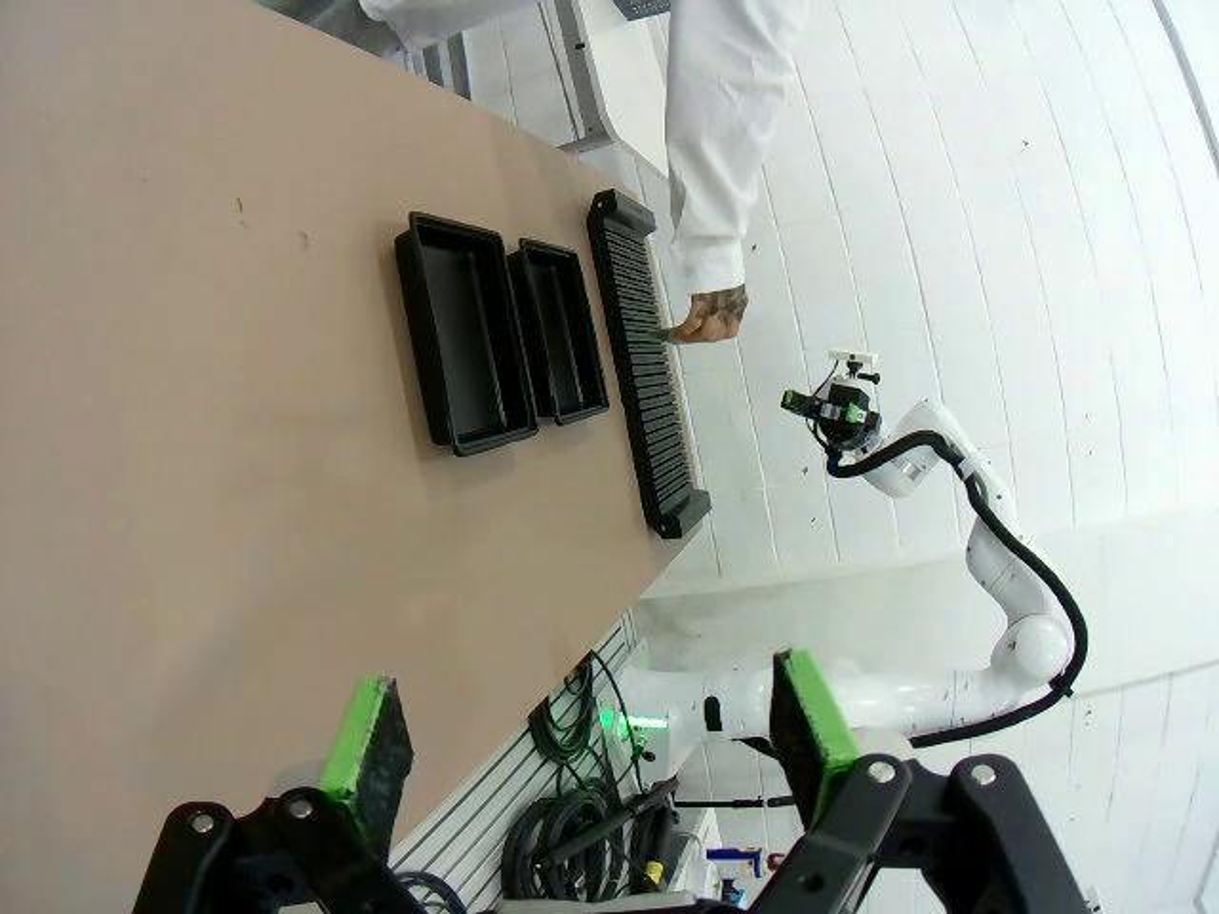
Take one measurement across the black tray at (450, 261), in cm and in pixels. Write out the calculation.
Actual size ~ 18.9 cm
Opposite edges: (443, 219), (487, 450)
Size in the image = sqrt((487 - 443)**2 + (450 - 219)**2) = 235 px
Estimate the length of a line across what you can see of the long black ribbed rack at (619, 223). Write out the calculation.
Actual size ~ 47.3 cm
Opposite edges: (614, 191), (683, 536)
Size in the image = sqrt((683 - 614)**2 + (536 - 191)**2) = 352 px
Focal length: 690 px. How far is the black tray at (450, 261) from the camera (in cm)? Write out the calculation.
Distance = focal length * actual size / size in the image = 690 * 18.9 / 235 = 55.5 cm
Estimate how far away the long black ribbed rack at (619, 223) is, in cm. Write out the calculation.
Distance = focal length * actual size / size in the image = 690 * 47.3 / 352 = 92.7 cm
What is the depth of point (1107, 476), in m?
1.654
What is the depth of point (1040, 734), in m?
1.815
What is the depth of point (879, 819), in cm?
8.9
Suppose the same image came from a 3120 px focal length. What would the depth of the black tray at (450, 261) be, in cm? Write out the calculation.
Distance = focal length * actual size / size in the image = 3120 * 18.9 / 235 = 250.9 cm
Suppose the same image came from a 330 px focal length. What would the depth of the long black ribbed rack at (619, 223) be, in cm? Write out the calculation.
Distance = focal length * actual size / size in the image = 330 * 47.3 / 352 = 44.3 cm
